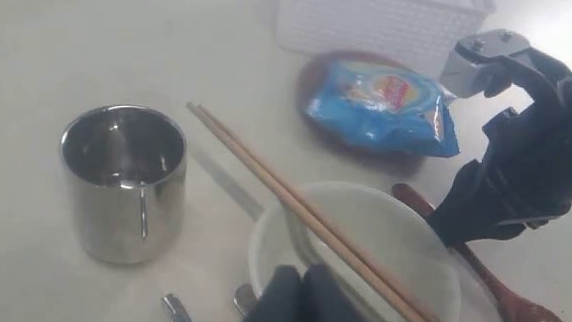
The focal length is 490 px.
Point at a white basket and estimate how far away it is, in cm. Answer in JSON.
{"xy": [404, 13], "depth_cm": 50.4}
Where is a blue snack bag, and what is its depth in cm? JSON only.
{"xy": [383, 108], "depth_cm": 42.5}
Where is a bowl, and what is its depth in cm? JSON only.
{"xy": [377, 221], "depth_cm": 36.6}
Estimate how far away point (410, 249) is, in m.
0.359
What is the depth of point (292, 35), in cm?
54.9
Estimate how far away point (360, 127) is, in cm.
41.8
